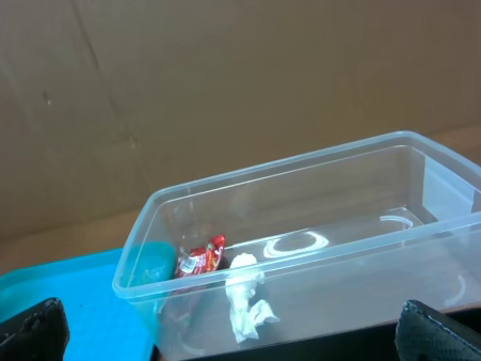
[request] The gripper must shift which way to line up with the white tissue, left or right?
[reply] right
[request] With 7 cm more along my pointing direction, would I still be short of the white tissue? (Y/N)
[reply] Y
